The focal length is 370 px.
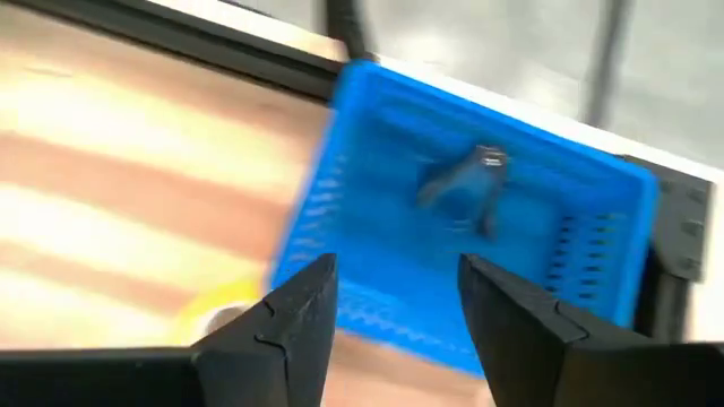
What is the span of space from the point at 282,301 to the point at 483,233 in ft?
0.538

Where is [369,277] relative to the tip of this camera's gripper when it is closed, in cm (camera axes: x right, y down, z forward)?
(-1.0, 2.3, 9.7)

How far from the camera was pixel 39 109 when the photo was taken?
201 millimetres

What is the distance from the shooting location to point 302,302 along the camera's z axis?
0.239ft

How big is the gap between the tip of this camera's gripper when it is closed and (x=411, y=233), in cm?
10.3

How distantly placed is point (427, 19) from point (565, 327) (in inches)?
44.70

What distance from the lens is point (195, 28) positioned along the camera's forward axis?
21.1cm

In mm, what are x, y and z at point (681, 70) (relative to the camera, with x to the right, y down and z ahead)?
(1039, -445, 1204)

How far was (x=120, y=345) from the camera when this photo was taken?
0.191 metres

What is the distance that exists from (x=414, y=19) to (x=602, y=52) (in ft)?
2.118

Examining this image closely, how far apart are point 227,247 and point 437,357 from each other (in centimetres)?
12.6

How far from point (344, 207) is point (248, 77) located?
0.098 metres

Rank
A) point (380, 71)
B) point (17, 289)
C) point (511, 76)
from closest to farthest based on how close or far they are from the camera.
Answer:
1. point (380, 71)
2. point (17, 289)
3. point (511, 76)

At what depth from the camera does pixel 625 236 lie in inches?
6.94

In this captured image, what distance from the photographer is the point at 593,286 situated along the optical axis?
0.602 feet

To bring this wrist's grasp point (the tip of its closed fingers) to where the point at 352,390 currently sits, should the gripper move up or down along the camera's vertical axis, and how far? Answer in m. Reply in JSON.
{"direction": "down", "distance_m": 0.086}

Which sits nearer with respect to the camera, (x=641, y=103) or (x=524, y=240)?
(x=524, y=240)

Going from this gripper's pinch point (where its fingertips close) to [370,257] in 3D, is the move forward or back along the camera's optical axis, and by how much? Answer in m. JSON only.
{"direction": "forward", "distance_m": 0.098}

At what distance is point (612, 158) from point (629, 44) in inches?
53.73

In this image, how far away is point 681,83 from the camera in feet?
3.930

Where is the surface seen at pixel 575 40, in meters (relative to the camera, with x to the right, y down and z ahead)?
(0.669, -0.533, 1.175)

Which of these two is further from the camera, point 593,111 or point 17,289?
point 593,111

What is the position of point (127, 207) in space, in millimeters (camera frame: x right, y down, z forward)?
(-133, 2, 200)

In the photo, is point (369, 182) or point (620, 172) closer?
point (620, 172)

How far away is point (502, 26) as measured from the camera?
45.40 inches

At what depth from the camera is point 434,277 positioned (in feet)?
0.686

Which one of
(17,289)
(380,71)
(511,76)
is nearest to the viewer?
(380,71)
